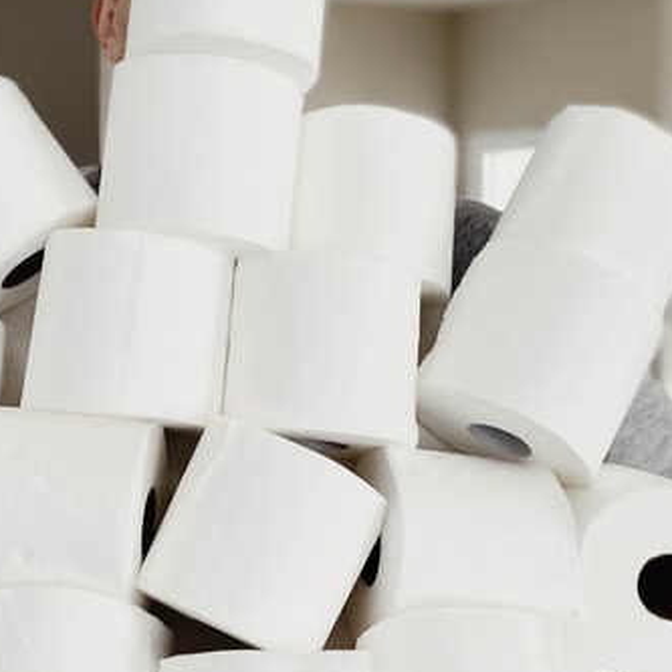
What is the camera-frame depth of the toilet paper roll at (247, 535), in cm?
70.4
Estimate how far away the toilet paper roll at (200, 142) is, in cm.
76.8
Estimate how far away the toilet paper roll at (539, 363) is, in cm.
74.5
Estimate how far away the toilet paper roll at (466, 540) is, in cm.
73.5
